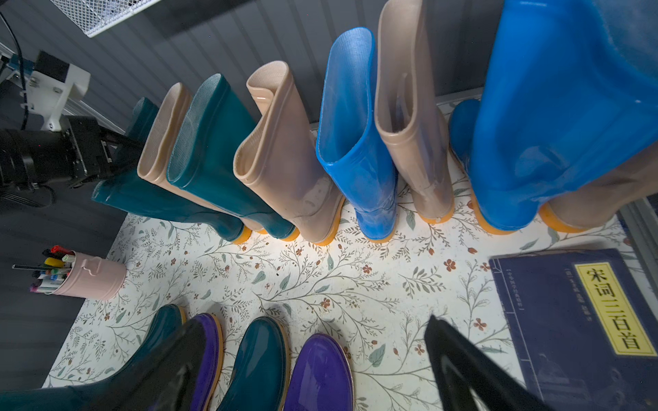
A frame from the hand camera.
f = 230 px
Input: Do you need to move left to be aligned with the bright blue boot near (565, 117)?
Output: no
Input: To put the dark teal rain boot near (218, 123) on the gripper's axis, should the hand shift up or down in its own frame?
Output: It's up in the gripper's frame.
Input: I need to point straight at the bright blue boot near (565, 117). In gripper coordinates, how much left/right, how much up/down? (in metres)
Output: Shift 0.204m right and 0.061m up.
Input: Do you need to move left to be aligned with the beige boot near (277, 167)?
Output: yes
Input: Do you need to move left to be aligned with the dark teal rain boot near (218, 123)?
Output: yes
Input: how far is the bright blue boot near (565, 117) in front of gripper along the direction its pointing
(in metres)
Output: The bright blue boot near (565, 117) is 0.139m ahead.
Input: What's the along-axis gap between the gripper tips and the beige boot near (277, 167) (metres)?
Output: The beige boot near (277, 167) is 0.180m ahead.
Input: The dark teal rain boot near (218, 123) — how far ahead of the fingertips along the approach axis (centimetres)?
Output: 25.5cm more.
